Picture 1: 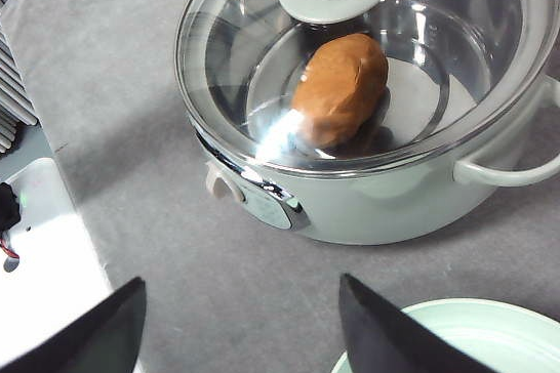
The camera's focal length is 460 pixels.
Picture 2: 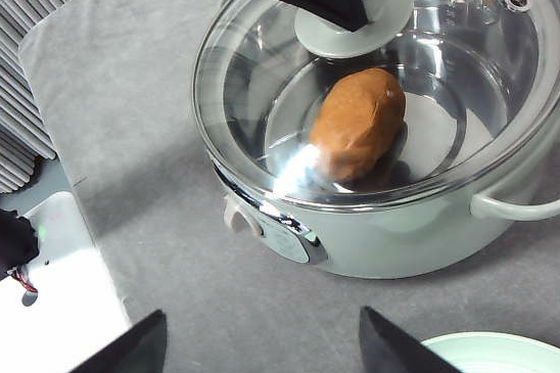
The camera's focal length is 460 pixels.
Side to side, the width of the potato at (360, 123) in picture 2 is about 7cm.
